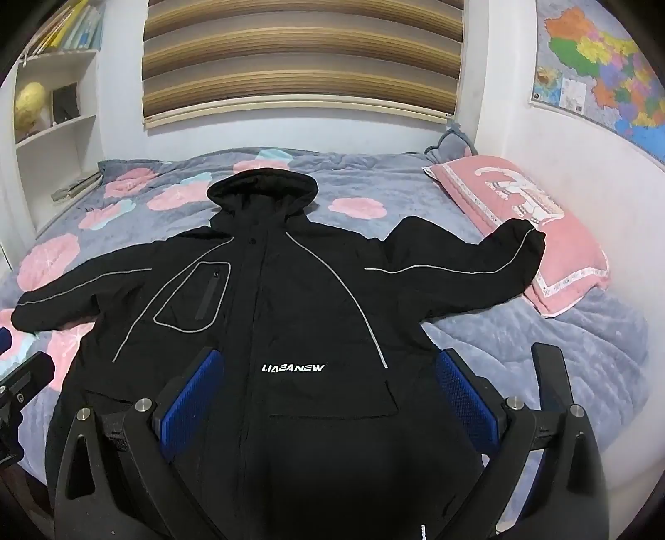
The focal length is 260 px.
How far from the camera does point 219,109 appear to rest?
0.811m

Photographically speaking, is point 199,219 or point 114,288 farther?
point 199,219

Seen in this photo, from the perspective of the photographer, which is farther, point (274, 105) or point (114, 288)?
point (274, 105)

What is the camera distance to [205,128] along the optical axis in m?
0.876

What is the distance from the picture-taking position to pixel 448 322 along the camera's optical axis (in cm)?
38.4

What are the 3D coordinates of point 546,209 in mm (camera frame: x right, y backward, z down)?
(597, -508, -186)

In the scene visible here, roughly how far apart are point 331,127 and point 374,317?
36.03 inches

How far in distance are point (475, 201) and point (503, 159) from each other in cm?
34.8

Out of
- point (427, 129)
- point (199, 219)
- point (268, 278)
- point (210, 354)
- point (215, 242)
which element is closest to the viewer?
point (210, 354)

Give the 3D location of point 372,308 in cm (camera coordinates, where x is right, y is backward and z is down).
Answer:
(6.0, -37.8, 4.8)

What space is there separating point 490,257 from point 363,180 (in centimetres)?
51.1

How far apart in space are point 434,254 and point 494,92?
2.953 ft

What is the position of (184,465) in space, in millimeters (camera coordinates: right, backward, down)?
(-153, -178, 198)

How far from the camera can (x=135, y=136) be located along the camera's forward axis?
0.802 meters

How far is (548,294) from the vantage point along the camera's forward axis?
402 mm

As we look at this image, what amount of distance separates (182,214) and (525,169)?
4.065ft

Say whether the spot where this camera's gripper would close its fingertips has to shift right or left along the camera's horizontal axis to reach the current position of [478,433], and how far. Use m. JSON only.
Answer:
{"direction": "right", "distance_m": 0.049}

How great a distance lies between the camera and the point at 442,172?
0.830 meters

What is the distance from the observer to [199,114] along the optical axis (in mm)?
805

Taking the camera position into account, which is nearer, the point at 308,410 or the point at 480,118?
the point at 308,410

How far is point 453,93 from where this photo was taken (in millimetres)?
849

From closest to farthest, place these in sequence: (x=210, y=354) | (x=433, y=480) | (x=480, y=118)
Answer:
(x=210, y=354) < (x=433, y=480) < (x=480, y=118)

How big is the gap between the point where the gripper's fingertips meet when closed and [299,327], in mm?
231

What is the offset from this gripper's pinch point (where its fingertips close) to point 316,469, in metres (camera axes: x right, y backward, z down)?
(-0.017, -0.070, 0.154)

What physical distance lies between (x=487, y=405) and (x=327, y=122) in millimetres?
1120

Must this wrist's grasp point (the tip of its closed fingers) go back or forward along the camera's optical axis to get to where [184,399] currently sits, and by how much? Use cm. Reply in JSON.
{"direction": "back", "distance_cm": 5.9}

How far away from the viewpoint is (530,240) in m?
0.451
